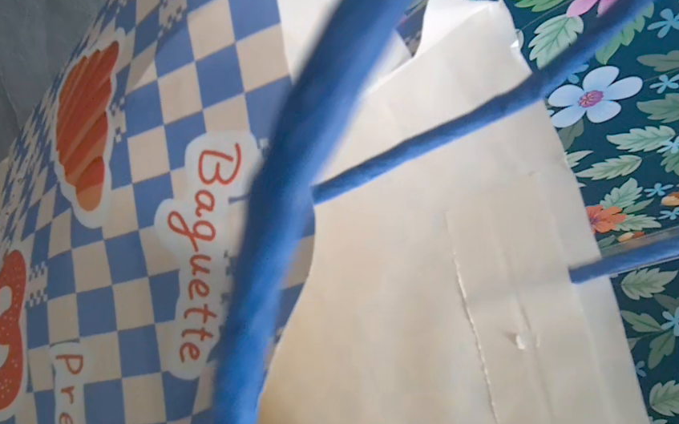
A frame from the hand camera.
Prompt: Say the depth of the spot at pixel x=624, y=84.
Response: About 0.682 m.

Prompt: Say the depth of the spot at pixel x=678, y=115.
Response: About 0.730 m.

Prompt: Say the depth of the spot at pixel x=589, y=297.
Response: About 0.198 m.

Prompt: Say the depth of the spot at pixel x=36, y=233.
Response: About 0.151 m.

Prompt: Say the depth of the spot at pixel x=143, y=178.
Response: About 0.122 m.

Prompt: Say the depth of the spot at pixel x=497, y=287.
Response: About 0.210 m.

